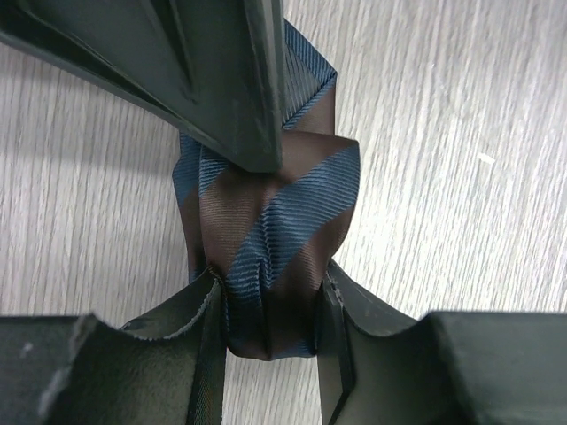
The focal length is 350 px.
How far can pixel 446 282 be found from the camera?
0.170m

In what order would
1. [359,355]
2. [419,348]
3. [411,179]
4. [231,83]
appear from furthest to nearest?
[411,179] > [231,83] > [359,355] > [419,348]

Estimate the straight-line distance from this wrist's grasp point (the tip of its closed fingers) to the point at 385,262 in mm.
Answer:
55

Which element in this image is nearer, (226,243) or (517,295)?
(226,243)

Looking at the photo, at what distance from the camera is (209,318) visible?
8.3 cm

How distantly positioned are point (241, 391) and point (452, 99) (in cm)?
17.2

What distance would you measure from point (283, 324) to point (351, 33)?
0.130 metres

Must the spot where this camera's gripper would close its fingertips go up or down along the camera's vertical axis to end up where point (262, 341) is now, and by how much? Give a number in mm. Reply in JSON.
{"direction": "down", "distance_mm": 24}

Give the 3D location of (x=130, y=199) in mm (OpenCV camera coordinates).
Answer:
(-70, -7, 158)

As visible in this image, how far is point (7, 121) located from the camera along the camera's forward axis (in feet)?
0.498

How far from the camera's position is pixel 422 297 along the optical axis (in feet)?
0.556

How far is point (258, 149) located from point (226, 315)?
0.054 metres

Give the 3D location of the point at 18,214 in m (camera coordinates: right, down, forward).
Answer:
(-0.120, 0.000, 0.155)

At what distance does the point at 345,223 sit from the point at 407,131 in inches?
2.77

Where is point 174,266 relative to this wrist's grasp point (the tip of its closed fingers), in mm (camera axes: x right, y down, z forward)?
(-47, 6, 12)

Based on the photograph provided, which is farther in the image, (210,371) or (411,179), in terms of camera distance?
(411,179)

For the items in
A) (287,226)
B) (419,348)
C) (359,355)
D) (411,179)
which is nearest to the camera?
(419,348)

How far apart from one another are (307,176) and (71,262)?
0.393 ft

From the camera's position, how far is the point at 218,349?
3.87 inches

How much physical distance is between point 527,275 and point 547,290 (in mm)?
13

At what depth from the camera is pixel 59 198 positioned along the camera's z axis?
15.6 centimetres

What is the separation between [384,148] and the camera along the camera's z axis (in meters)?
0.162

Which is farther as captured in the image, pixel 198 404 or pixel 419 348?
pixel 198 404

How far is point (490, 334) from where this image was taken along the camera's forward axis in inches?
1.35

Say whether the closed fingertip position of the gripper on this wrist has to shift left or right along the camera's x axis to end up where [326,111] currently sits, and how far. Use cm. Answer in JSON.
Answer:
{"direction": "right", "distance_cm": 2.0}

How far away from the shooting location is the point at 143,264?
0.160 meters

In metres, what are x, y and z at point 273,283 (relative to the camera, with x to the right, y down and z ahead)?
(-0.004, 0.022, 0.112)
